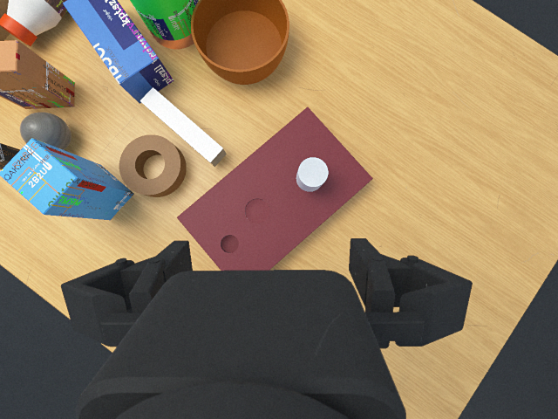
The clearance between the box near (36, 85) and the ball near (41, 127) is 1.7 cm.
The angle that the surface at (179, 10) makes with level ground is 90 deg.
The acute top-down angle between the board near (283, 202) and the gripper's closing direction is 40 deg.
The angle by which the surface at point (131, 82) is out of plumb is 1 deg.
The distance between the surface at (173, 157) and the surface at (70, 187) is 10.0 cm.
